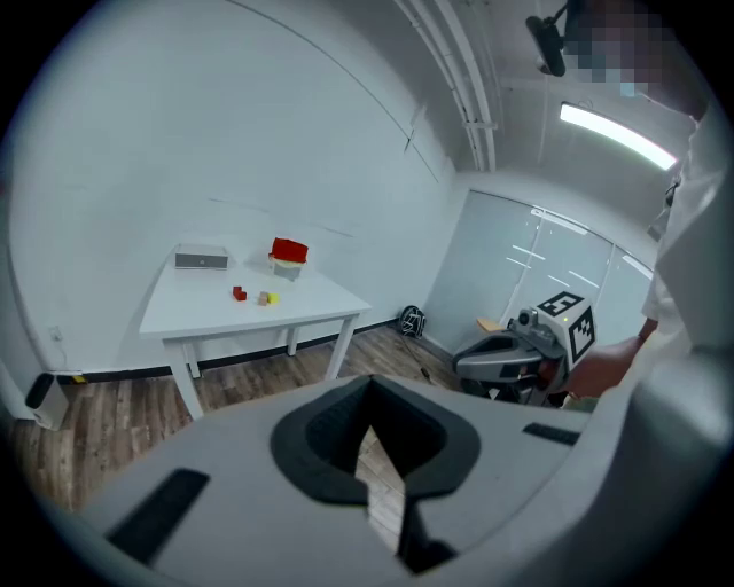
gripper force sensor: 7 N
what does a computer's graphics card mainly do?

it mainly handles rendering the images and video that show up on the screen.

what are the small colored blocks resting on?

the small blocks are on top of the white table.

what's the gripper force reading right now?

7 N

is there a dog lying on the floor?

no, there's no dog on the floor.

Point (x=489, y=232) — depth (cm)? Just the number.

206.4

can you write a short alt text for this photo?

a fisheye view from a gripper of a plain room with a white table, a wood-look floor and a person holding a device on the right.

